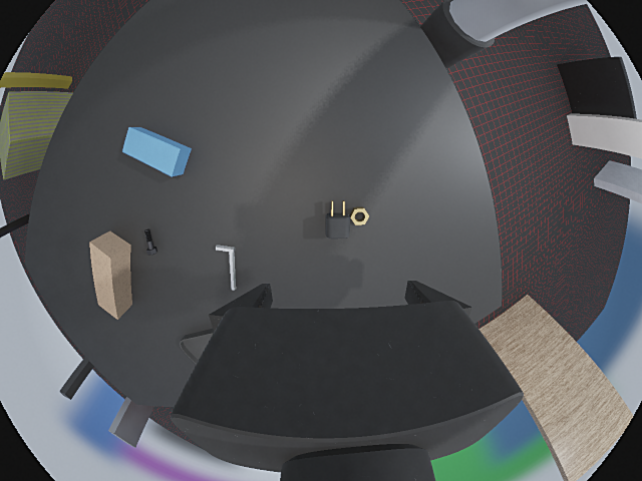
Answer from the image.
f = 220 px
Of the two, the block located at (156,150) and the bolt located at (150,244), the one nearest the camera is the block.
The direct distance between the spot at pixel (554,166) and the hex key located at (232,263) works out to one hundred eighty-eight centimetres.
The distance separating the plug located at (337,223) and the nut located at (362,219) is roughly four centimetres.
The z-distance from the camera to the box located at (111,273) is twenty-four centimetres.
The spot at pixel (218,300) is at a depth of thirty-one centimetres.
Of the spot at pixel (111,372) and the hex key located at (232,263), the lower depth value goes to the hex key located at (232,263).
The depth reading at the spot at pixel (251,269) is twenty-nine centimetres.
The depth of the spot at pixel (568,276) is one hundred twenty centimetres.
